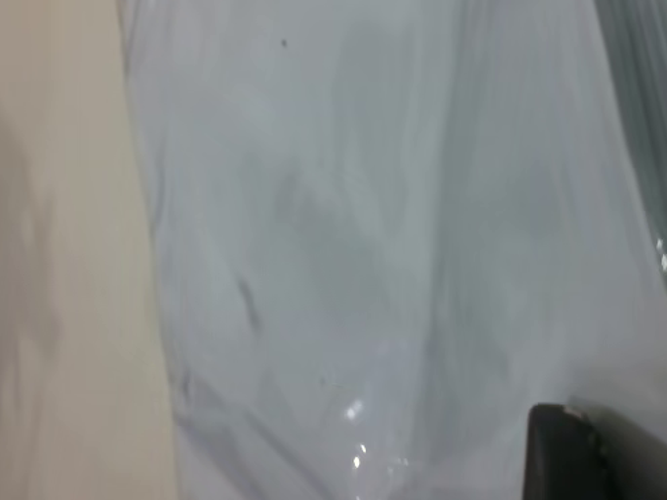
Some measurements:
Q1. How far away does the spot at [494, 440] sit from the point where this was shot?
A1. About 17.4 cm.

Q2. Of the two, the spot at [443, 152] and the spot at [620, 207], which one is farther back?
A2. My answer is the spot at [443, 152].

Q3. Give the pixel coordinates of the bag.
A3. [340, 247]

